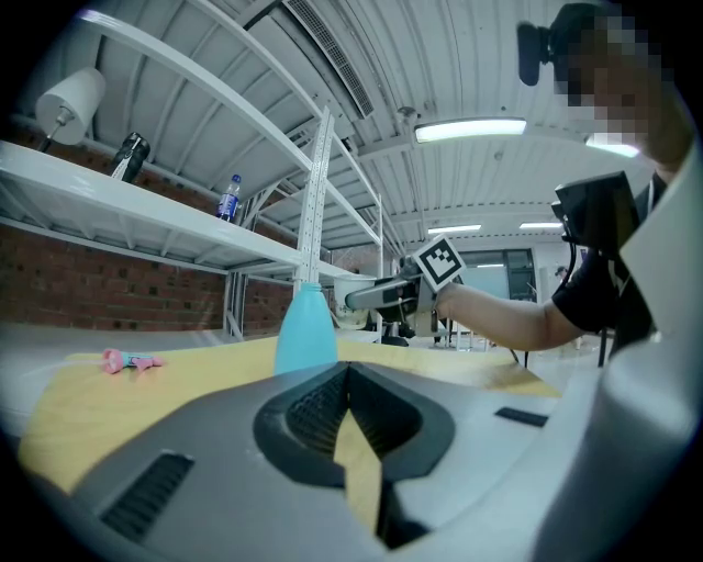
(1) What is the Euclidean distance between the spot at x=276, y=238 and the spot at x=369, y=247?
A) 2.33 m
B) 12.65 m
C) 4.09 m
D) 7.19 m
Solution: A
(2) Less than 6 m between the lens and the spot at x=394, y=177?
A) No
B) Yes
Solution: B
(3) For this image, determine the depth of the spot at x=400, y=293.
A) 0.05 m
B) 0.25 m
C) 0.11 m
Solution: B
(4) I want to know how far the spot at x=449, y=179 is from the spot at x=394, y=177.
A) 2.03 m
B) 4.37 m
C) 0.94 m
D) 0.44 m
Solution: C
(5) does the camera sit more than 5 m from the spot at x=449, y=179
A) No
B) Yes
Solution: A
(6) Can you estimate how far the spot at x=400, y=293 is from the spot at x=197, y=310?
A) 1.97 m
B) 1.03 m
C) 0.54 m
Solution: B
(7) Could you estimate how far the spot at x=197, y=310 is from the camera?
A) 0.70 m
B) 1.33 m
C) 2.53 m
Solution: A
